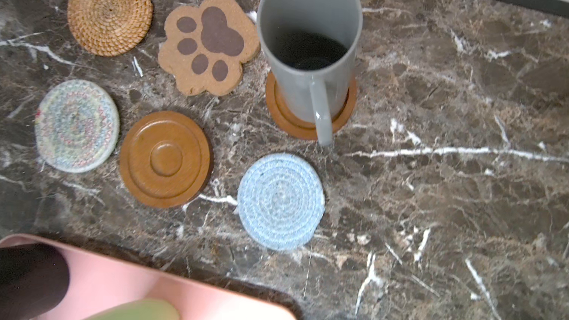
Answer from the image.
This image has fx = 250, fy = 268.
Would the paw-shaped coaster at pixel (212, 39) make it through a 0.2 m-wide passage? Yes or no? yes
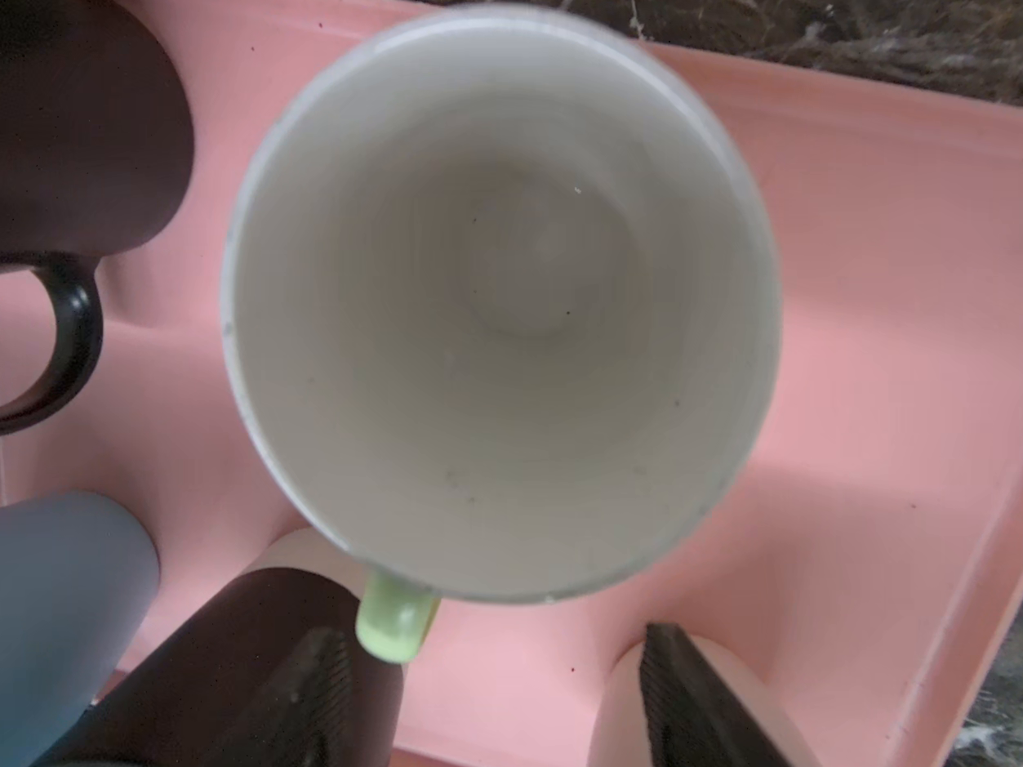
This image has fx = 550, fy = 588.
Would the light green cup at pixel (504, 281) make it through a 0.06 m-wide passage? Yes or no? no
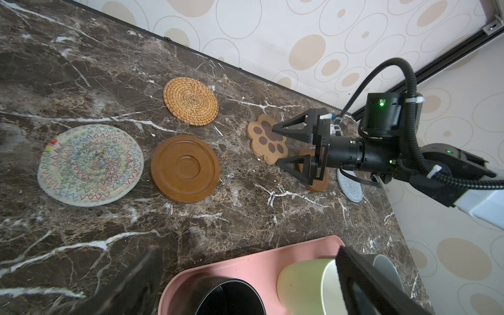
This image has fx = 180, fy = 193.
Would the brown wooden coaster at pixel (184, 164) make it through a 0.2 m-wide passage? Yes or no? yes
